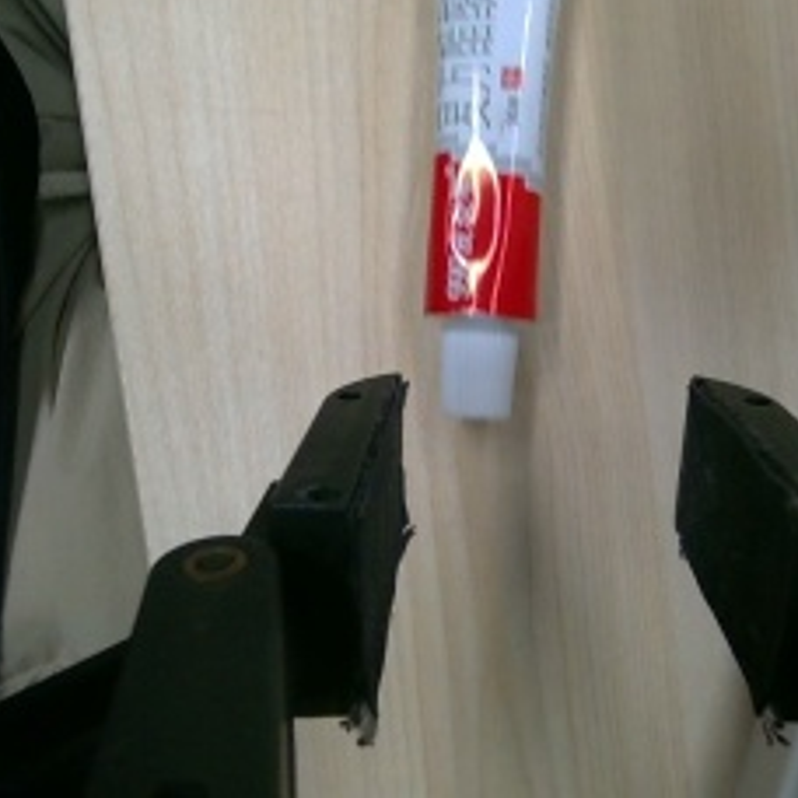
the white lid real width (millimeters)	13
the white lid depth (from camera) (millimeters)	136
